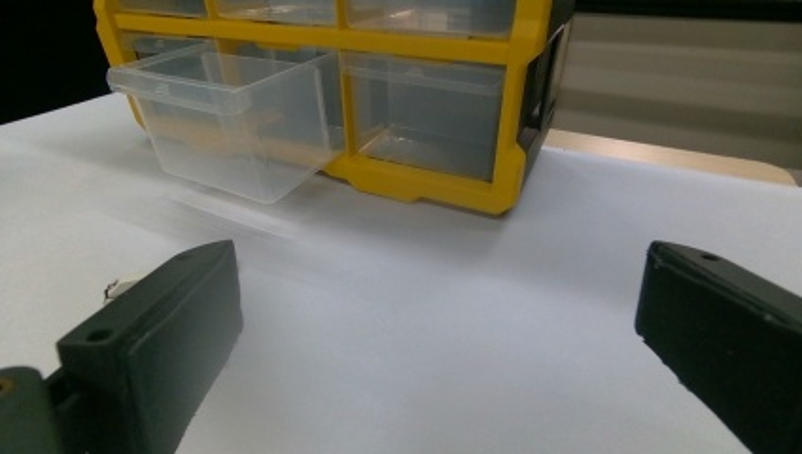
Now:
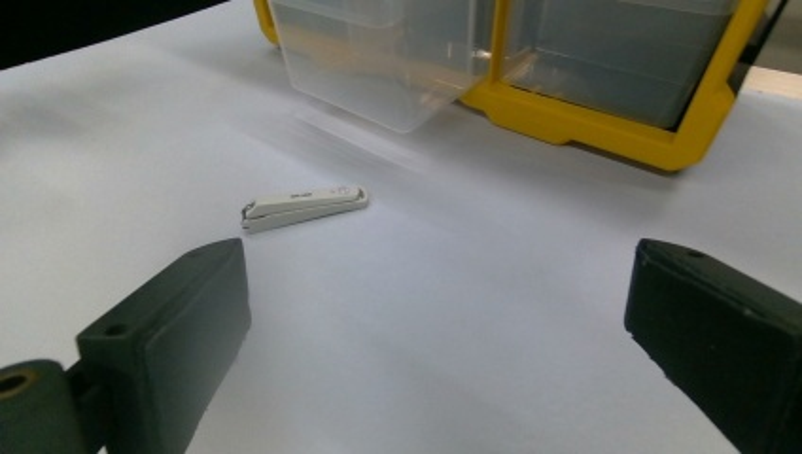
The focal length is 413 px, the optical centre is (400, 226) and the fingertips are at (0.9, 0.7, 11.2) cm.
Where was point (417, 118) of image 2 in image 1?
[281, 189]
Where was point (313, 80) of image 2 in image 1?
[185, 163]
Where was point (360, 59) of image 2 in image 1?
[232, 142]
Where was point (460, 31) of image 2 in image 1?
[312, 114]
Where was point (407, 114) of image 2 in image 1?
[270, 186]
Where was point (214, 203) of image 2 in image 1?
[75, 287]
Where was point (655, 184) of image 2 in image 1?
[487, 226]
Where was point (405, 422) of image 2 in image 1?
out of view
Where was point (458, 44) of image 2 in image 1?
[313, 125]
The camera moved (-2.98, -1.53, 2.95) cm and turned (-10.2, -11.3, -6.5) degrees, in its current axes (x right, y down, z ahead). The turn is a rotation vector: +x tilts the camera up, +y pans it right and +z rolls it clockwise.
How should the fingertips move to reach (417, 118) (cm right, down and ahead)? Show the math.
Match in image 1: (281, 189)
Lens distortion: small
With the camera's turn undone = (281, 189) rotated by (10.2, 11.3, 6.5) degrees = (372, 107)
Disparity in x = 372 − 417 = -45 px
Pixels from centre = 372 − 400 = -28 px
Depth = (focal length × move right − pixels from centre × move ahead) ÷ disparity = (413 × (-2.98) − (-28) × 2.95) ÷ (-45) = (-1230.74 − (-82.6)) ÷ (-45) = -1148.14 ÷ (-45) = 25.5 cm
Right of the camera = (x − centre x) × depth ÷ focal length = (417 − 400) × 25.5 ÷ 413 = 1.0 cm
Down from the camera = (y − centre y) × depth ÷ focal length = (118 − 226) × 25.5 ÷ 413 = -6.7 cm
Offset = (right, down, depth) − fingertips = (1.0, -6.7, 25.5) − (0.9, 0.7, 11.2) = (0.1, -7.4, 14.3) cm
Between the fingers? no
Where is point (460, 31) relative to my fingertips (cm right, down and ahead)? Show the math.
Match in image 1: (312, 114)
Lens distortion: small
With the camera's turn undone = (312, 114) rotated by (10.2, 11.3, 6.5) degrees = (410, 28)
Disparity in x = 410 − 460 = -50 px
Pixels from centre = 410 − 400 = 10 px
Depth = (focal length × move right − pixels from centre × move ahead) ÷ disparity = (413 × (-2.98) − 10 × 2.95) ÷ (-50) = (-1230.74 − 29.5) ÷ (-50) = -1260.24 ÷ (-50) = 25.2 cm
Right of the camera = (x − centre x) × depth ÷ focal length = (460 − 400) × 25.2 ÷ 413 = 3.7 cm
Down from the camera = (y − centre y) × depth ÷ focal length = (31 − 226) × 25.2 ÷ 413 = -11.9 cm
Offset = (right, down, depth) − fingertips = (3.7, -11.9, 25.2) − (0.9, 0.7, 11.2) = (2.8, -12.6, 14.0) cm
Between the fingers? no
